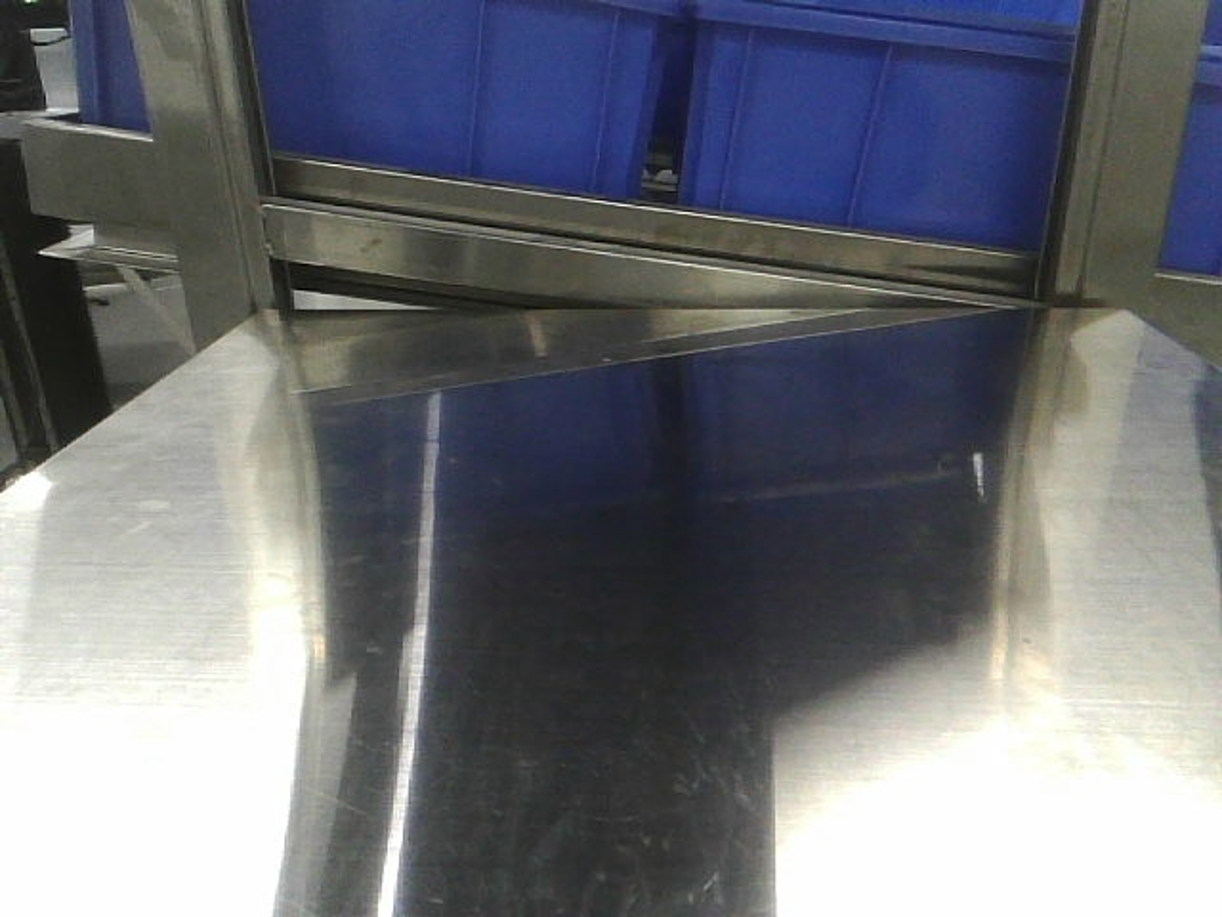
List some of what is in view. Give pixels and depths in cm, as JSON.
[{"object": "steel workstation shelf frame", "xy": [222, 211], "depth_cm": 67.4}]
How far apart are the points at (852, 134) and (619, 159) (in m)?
0.181
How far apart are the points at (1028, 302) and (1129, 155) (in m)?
0.120
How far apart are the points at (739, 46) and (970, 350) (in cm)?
30.2
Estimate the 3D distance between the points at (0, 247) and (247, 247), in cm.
114.4
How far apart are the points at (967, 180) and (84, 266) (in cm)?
69.3
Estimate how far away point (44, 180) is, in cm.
72.2
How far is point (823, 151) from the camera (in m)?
0.718
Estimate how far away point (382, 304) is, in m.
0.757
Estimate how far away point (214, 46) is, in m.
0.632
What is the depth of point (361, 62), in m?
0.723
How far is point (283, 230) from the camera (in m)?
0.681
